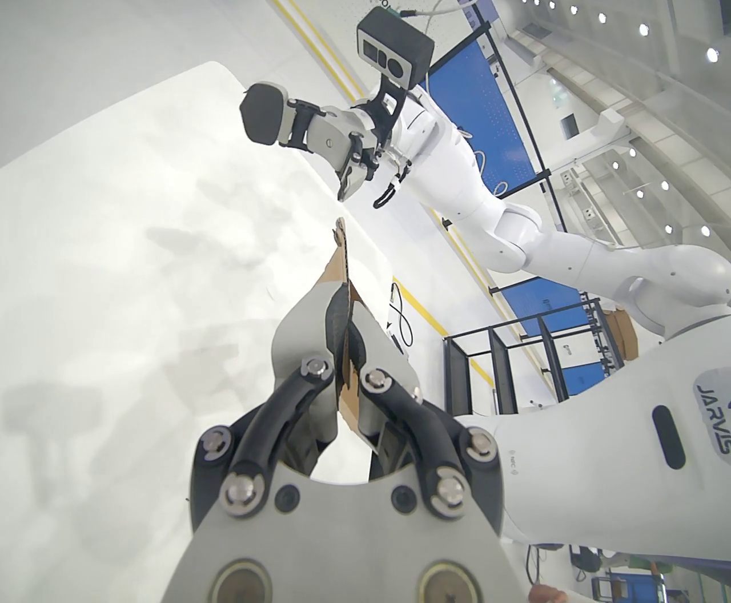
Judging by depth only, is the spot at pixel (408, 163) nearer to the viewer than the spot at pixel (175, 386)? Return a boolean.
false
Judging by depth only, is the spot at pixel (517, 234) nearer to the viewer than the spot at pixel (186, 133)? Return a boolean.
false
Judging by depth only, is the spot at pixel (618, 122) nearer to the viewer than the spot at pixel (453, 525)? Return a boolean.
false
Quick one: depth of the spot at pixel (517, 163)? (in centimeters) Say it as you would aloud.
two hundred sixty-three centimetres
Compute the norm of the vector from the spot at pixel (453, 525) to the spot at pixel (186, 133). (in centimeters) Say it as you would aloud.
fifty-one centimetres
